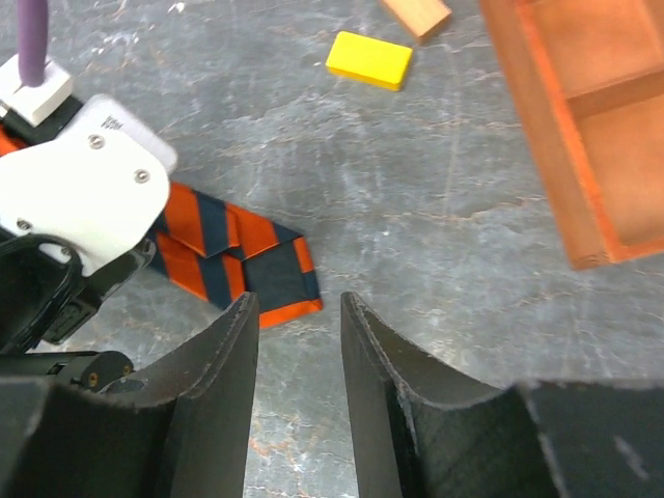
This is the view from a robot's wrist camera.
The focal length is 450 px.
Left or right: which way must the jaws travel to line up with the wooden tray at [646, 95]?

Right

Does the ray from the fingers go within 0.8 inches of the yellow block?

No

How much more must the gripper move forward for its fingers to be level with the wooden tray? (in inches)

5.8 inches

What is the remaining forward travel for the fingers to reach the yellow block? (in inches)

7.8 inches

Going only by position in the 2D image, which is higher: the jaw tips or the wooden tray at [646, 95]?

The wooden tray at [646, 95]

